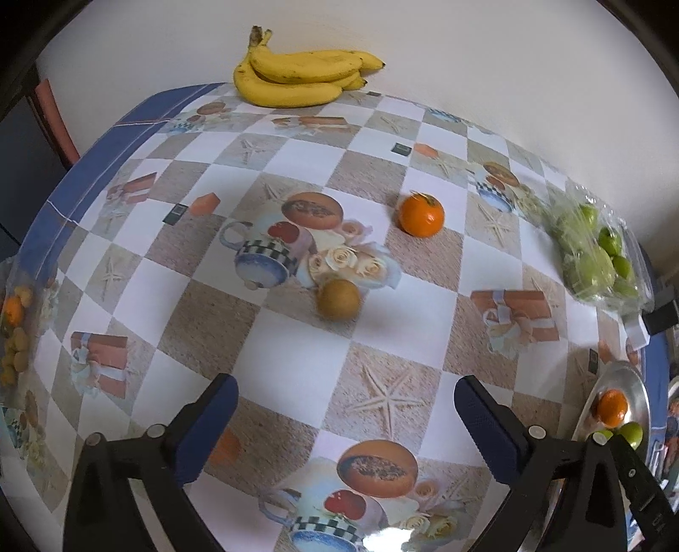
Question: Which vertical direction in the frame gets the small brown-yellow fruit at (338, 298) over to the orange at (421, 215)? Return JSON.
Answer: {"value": "up"}

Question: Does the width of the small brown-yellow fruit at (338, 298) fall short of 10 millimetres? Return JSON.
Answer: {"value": false}

